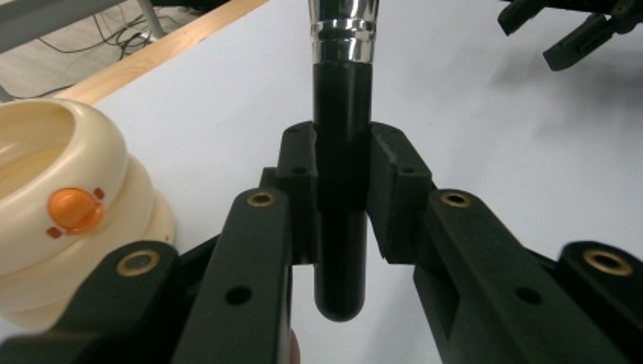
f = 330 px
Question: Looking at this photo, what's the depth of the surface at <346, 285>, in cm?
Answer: 11.4 centimeters

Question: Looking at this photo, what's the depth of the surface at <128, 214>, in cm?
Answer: 17.1 centimeters

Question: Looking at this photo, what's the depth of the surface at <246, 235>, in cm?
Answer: 6.8 centimeters

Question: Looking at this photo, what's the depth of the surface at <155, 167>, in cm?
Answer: 27.5 centimeters

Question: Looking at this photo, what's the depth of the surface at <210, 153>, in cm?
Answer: 28.3 centimeters

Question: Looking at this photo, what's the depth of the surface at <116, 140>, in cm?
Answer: 16.8 centimeters

